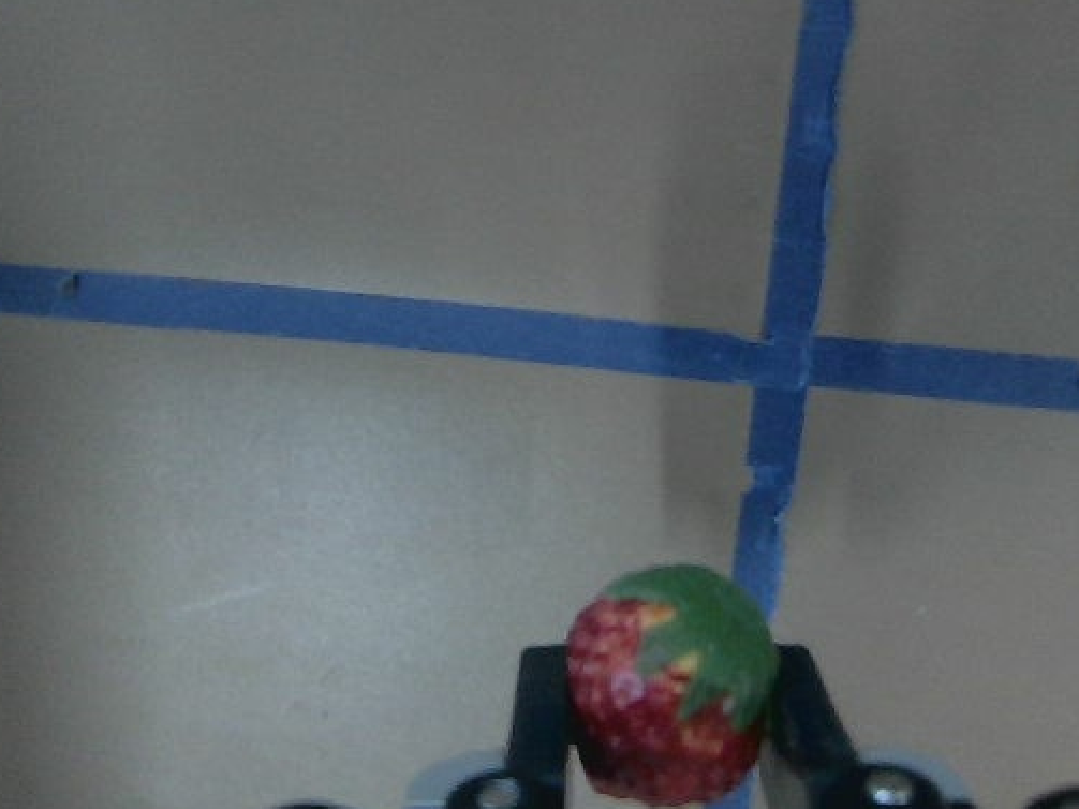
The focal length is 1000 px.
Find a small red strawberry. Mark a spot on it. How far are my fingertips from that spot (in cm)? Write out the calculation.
Where the fingertips would meet: at (664, 709), depth ~ 16.0 cm
Small red strawberry: at (668, 653), depth ~ 12.9 cm
Ahead = object depth - fingertip depth = 12.9 - 16.0 = -3.1 cm
Right of the fingertips ~ -0.2 cm
Down from the fingertips ~ -1.8 cm
Distance = sqrt(ahead**2 + right**2 + down**2) = sqrt((-3.1)**2 + (-0.2)**2 + (-1.8)**2) = 3.6 cm
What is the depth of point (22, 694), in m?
0.208
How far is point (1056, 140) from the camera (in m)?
0.177
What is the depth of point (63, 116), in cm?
18.8
